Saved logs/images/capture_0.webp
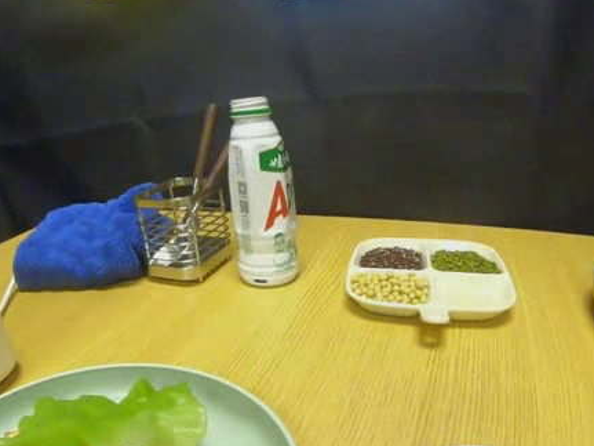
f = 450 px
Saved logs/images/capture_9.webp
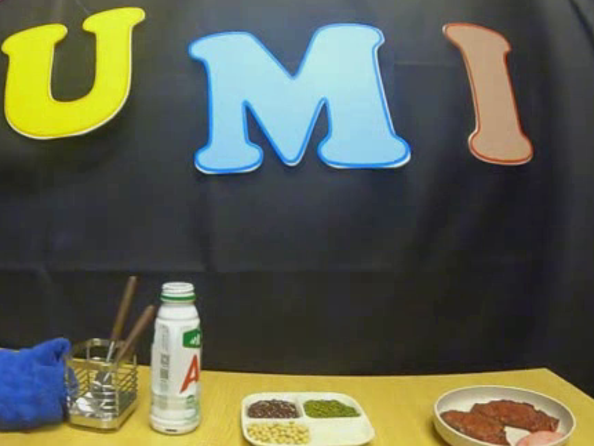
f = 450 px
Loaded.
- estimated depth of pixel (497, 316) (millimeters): 787
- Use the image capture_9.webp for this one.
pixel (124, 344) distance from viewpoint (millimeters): 514
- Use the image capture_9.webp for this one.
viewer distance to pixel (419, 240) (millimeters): 769
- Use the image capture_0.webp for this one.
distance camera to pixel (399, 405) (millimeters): 270
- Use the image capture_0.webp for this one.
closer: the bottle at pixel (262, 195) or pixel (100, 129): bottle at pixel (262, 195)
